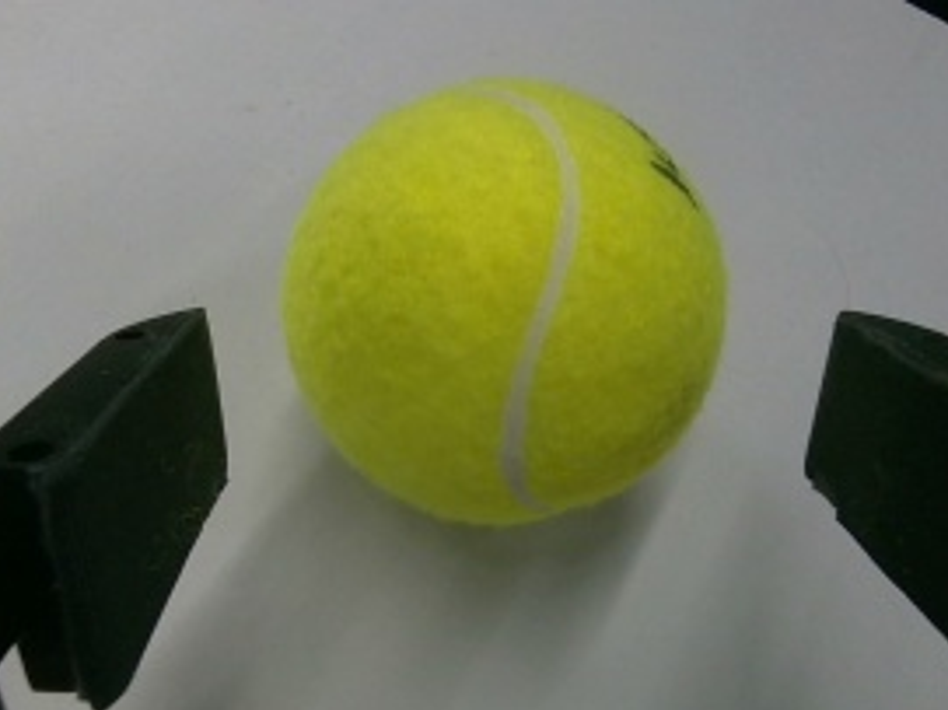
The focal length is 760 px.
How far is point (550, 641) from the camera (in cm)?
12.8
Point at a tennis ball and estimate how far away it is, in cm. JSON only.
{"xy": [508, 274], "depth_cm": 8.9}
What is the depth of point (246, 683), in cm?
11.7
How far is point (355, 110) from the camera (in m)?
0.185
